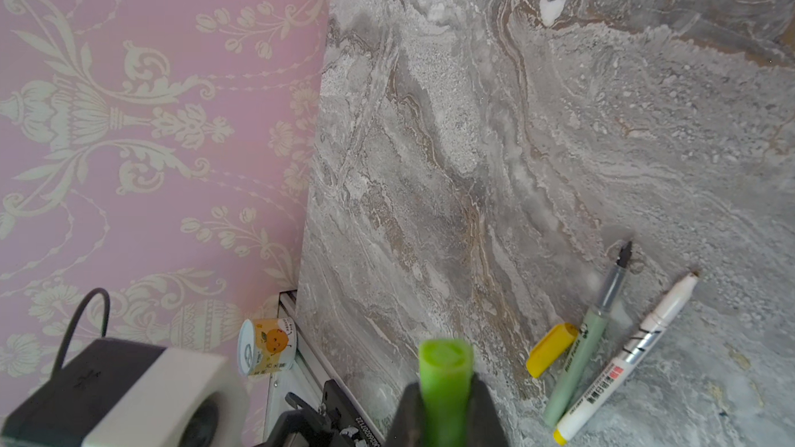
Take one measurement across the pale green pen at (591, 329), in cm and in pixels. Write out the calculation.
Physical size ≈ 12.0 cm
Endpoints: (547, 423), (632, 244)
Apparent size = √((632 − 547)² + (423 − 244)²) = 198 px
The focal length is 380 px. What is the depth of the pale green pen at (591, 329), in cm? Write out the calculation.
Depth = focal length × physical size / apparent size = 380 × 12.0 / 198 = 23.0 cm
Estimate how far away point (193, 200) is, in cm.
54.3
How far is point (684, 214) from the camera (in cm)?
19.6
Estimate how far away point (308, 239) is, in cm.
56.1
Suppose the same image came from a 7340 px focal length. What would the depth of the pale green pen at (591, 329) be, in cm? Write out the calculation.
Depth = focal length × physical size / apparent size = 7340 × 12.0 / 198 = 444.8 cm
